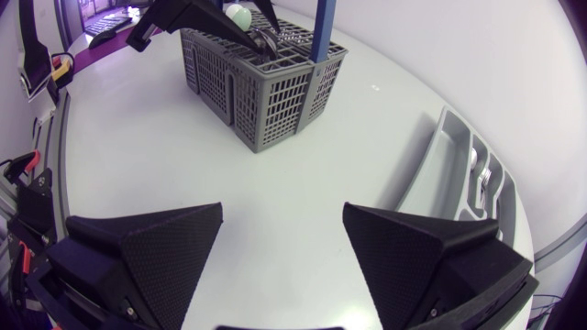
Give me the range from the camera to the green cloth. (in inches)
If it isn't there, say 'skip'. skip
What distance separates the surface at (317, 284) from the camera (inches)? The surface at (317, 284) is at a depth of 7.1 in.
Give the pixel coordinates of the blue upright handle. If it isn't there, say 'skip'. (326, 27)
